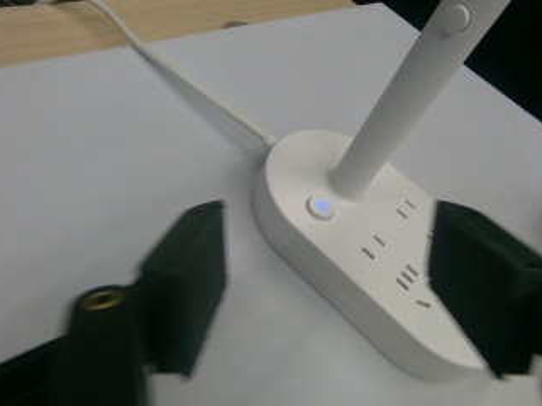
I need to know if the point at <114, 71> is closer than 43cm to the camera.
Yes

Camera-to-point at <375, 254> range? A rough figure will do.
20cm

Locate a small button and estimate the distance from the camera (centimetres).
<322, 205>, 21cm

